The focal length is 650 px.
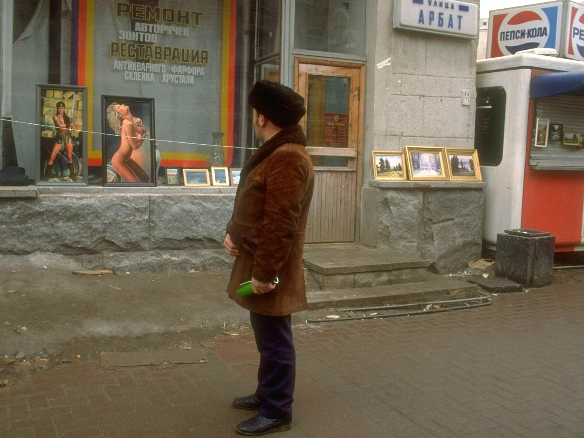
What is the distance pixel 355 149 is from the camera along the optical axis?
313 inches

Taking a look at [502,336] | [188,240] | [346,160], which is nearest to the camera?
[502,336]

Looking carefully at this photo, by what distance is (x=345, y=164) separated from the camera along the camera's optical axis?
7971 millimetres

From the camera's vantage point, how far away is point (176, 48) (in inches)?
284

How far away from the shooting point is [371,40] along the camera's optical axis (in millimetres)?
7787

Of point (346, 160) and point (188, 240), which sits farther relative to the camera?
point (346, 160)

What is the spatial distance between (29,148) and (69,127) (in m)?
0.43

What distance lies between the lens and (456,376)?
4614mm

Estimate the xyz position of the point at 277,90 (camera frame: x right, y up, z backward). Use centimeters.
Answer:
(-8, 70, -351)

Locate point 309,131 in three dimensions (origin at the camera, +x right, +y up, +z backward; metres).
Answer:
(0.21, 1.05, -7.74)

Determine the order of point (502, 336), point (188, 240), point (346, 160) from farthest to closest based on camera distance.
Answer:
point (346, 160)
point (188, 240)
point (502, 336)

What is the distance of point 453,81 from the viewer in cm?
818

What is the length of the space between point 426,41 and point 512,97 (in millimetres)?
1298

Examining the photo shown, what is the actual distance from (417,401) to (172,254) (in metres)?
3.35

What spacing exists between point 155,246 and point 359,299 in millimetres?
2127

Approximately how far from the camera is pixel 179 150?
23.7 ft

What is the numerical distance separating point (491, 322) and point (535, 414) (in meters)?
2.19

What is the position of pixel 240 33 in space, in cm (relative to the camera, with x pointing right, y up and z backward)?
(-60, 218, -759)

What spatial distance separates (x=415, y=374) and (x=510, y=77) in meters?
4.93

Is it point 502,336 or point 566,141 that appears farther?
point 566,141

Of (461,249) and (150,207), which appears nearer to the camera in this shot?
(150,207)

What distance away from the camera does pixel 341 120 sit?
794 centimetres

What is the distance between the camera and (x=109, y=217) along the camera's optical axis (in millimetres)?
6337
